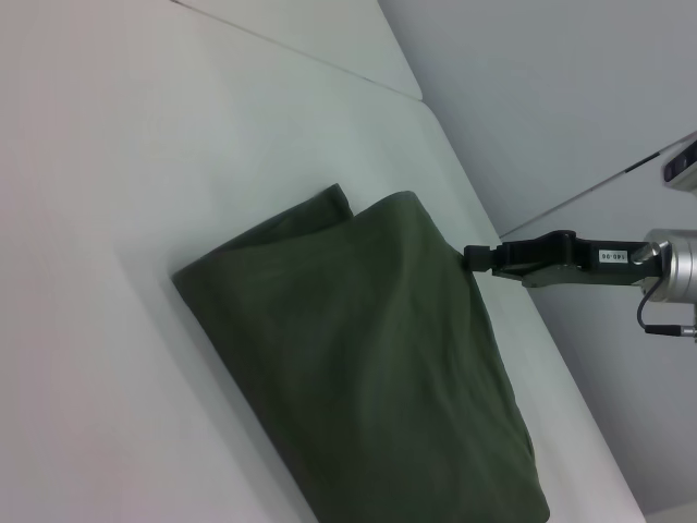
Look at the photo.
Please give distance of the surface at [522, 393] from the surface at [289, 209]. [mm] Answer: 327 mm
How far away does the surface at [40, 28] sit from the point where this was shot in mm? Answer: 341 mm
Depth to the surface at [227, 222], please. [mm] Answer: 389 mm
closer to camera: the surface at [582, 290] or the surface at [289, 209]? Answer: The surface at [289, 209]
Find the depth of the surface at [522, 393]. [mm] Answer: 638 mm
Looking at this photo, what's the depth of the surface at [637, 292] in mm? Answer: 786 mm
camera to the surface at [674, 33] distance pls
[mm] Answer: 744 mm
